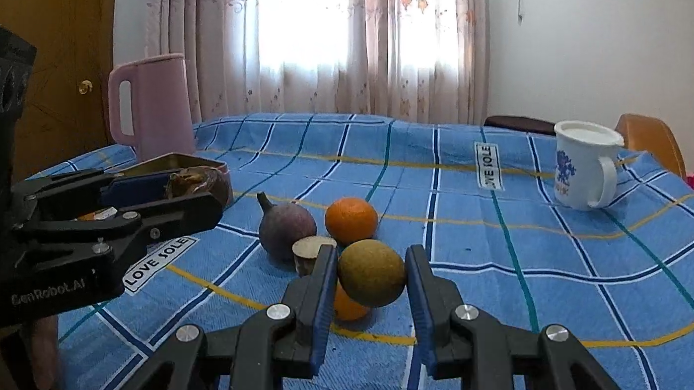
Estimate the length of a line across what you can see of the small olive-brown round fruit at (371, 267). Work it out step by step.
Actual span ≈ 2.6 cm
Opposite edges: (371, 239), (371, 307)
Span in pixels = 307 - 239 = 68 px
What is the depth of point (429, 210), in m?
0.33
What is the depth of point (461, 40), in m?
2.08
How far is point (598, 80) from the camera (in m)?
1.76
